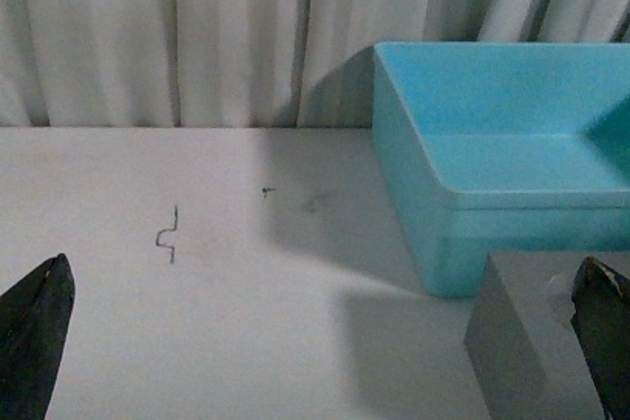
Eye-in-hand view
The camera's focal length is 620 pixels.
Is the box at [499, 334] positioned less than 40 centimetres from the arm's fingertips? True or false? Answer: true
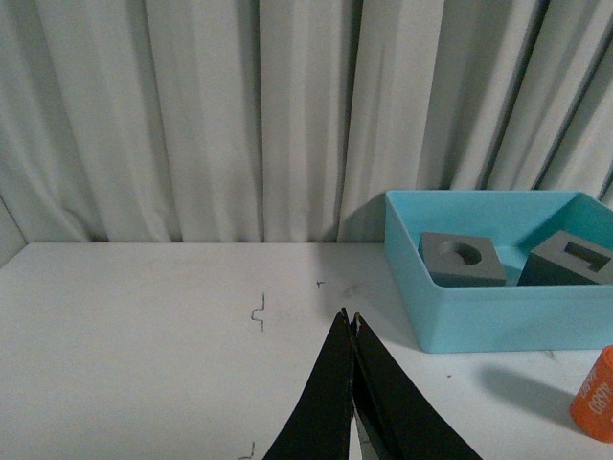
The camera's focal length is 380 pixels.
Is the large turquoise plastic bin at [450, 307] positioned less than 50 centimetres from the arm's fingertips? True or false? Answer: true
